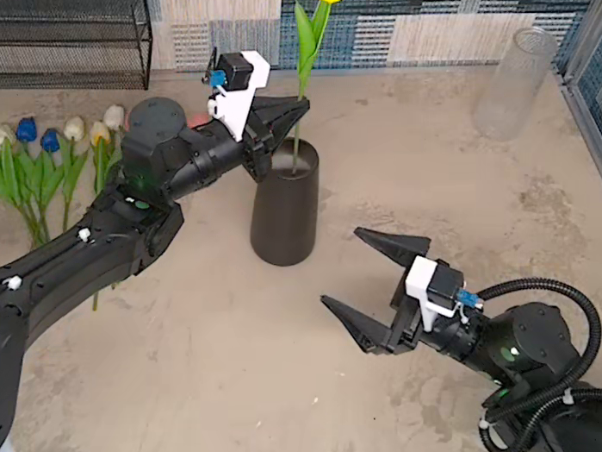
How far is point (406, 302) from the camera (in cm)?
67.7
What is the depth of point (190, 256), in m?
0.98
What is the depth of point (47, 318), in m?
0.54
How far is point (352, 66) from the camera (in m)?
1.29
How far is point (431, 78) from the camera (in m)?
1.25
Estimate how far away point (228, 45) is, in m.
1.24
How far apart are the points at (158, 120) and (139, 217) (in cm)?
9.9
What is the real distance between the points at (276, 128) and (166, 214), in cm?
18.2
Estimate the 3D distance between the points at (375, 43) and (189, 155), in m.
0.68
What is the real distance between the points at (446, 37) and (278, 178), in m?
0.59
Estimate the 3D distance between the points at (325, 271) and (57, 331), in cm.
39.6
